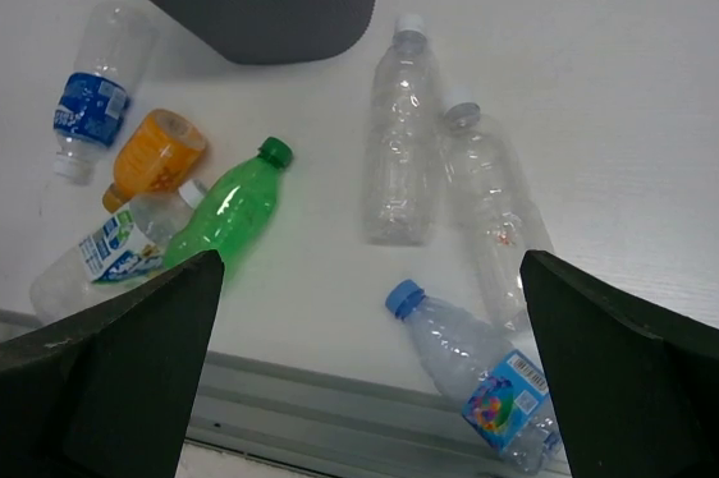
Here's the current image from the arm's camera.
Hooking the orange bottle @ (166, 146) and towing it leftward across the picture would take it which way, away from the centre or toward the centre?
Away from the centre
Which way does the blue cap @ (408, 294) slide in the picture if it's pulled away from the green bottle @ (234, 211), right or left?
Right
Which direction, left or right from the camera's perspective, does the blue cap @ (408, 294) travel if someone pushes it directly away from the green bottle @ (234, 211)?
Right
Which direction, left or right, do you sweep the orange bottle @ (166, 146) to get it farther from the gripper, as the camera sees it?
Left
